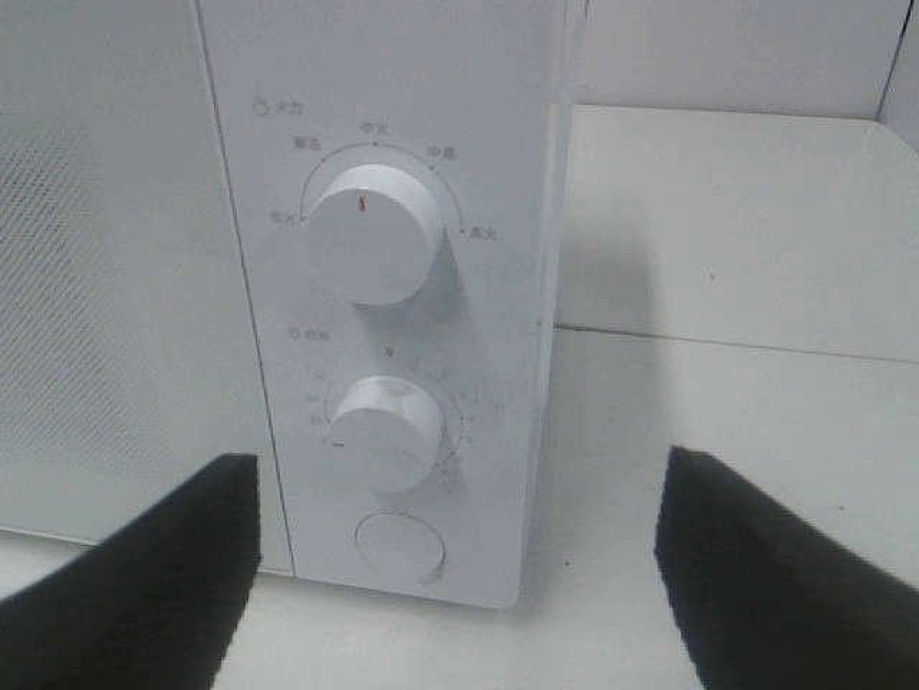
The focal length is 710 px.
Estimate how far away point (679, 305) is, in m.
0.539
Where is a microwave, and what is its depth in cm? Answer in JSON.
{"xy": [279, 209], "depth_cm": 21.4}
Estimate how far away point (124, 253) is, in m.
0.235
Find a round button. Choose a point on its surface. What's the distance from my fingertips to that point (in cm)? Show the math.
Where the fingertips would meet: pixel (460, 503), depth ≈ 12.0 cm
Round button: pixel (375, 223), depth ≈ 19.2 cm
Ahead = object depth - fingertip depth = 19.2 - 12.0 = 7.2 cm
Right of the fingertips ≈ -2.3 cm
Down from the fingertips ≈ -5.6 cm
Total distance = sqrt(ahead^2 + right^2 + down^2) = sqrt(7.2^2 + (-2.3)^2 + (-5.6)^2) = 9.4 cm
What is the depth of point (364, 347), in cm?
23.4
